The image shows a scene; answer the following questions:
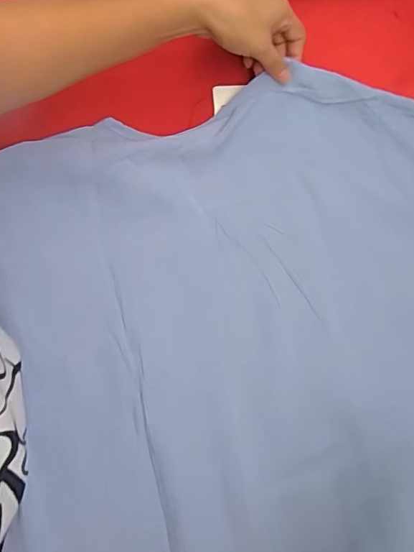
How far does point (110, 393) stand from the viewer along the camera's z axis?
41.9cm

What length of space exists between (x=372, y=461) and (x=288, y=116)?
0.32 metres

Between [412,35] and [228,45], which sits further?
[412,35]

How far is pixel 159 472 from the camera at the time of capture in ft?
1.37

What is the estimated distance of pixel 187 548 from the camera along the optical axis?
1.389 feet

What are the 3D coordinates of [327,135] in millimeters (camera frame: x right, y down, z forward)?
(122, -152, 425)

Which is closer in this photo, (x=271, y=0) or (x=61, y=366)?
(x=271, y=0)

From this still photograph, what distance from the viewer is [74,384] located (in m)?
0.42

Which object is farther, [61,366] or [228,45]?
[61,366]

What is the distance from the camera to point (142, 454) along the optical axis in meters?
0.42

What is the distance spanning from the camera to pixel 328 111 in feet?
1.38

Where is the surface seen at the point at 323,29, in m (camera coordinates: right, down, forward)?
(0.125, -0.270, 0.418)

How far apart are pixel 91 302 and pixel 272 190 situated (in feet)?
0.67

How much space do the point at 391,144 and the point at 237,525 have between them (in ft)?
1.23

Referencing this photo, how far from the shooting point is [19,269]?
40.7 cm

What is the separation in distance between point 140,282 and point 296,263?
15.1cm

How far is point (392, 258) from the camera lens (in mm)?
441

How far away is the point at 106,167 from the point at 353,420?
318mm

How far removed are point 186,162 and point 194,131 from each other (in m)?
0.03

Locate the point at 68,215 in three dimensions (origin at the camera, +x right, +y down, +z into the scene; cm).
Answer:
(-13.3, -6.6, 40.4)

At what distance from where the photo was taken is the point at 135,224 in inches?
16.11
